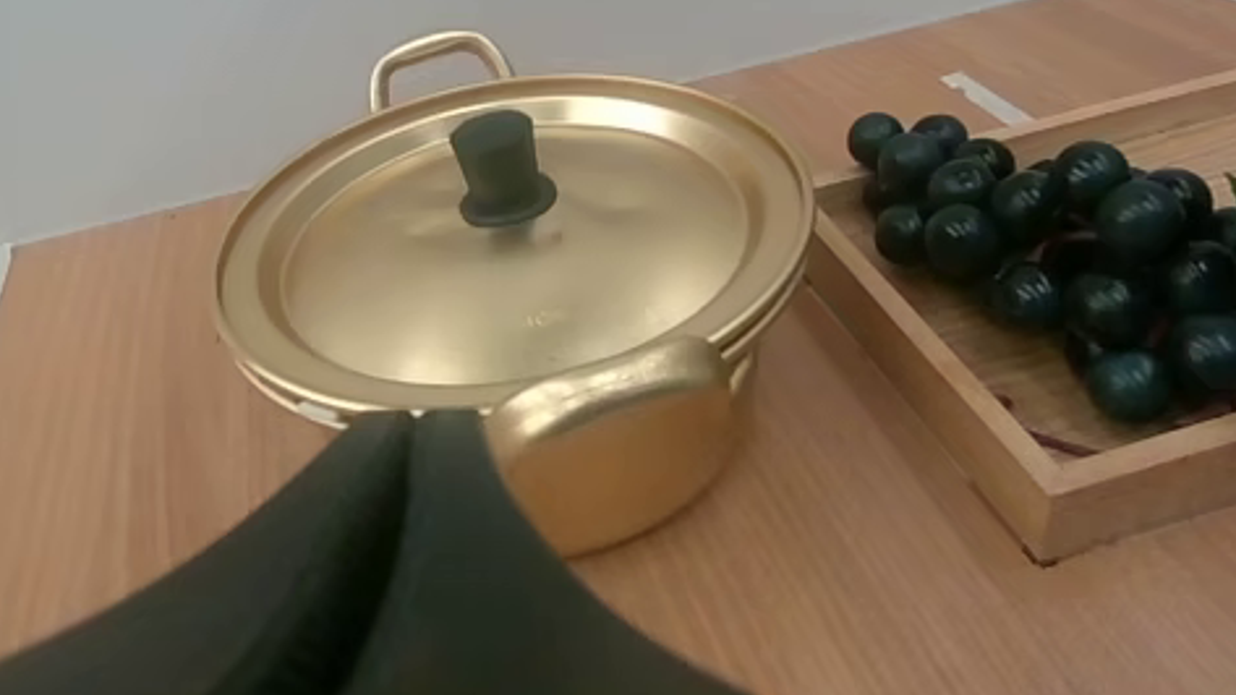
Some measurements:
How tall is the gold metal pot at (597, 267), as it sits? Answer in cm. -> 10.1 centimetres
